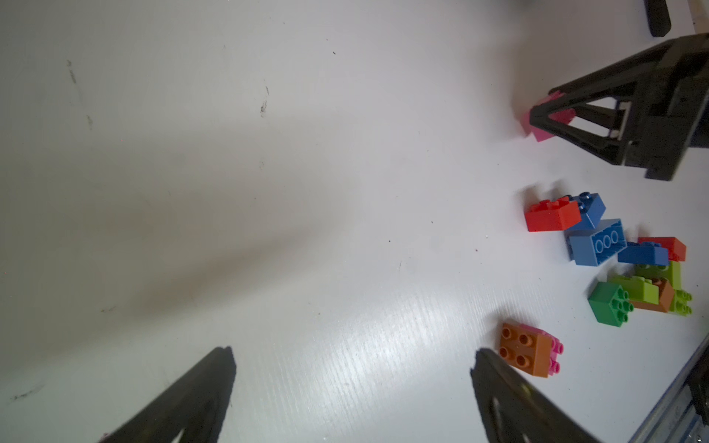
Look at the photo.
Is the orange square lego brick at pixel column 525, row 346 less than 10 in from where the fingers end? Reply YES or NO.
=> YES
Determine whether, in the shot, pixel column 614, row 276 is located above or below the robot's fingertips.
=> above
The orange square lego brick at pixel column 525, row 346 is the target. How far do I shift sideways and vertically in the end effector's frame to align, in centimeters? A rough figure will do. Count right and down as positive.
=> [15, 10]
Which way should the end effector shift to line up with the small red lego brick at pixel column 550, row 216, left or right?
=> right
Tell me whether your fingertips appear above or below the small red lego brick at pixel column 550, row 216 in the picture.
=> below
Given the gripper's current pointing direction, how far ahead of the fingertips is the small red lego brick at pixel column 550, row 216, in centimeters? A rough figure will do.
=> 15
